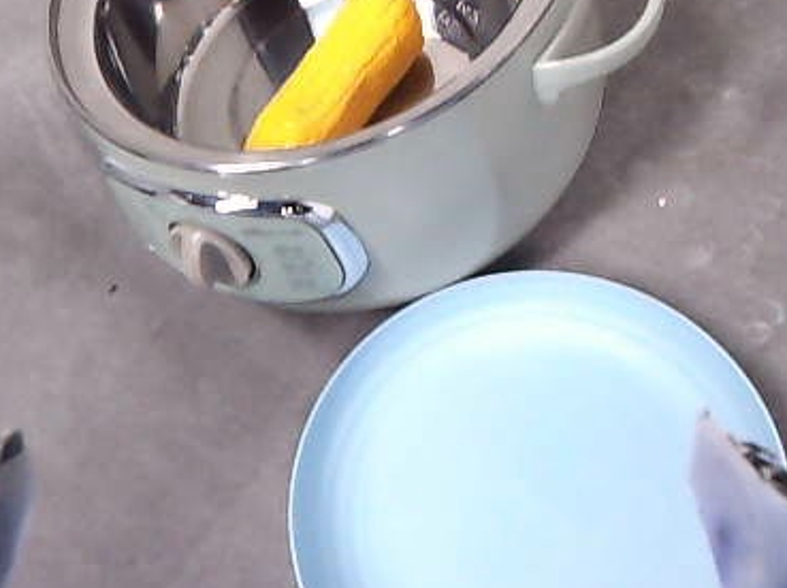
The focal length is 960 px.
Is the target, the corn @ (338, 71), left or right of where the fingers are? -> Left.
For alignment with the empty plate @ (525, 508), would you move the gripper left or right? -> Right.
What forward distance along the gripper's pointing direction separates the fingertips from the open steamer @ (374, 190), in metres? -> 0.243 metres.
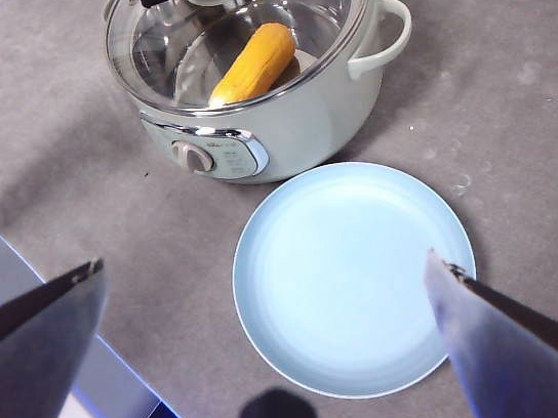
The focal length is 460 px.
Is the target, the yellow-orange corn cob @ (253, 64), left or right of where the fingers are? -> Left.
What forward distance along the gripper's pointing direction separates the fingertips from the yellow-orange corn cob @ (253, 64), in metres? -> 0.334 metres.
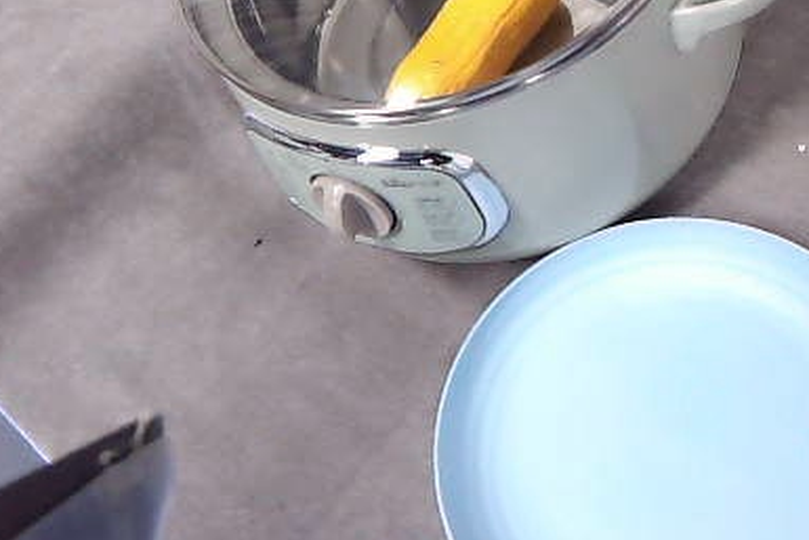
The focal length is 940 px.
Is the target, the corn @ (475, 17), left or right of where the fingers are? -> Left.
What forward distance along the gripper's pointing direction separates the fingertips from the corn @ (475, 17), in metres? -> 0.334 metres.
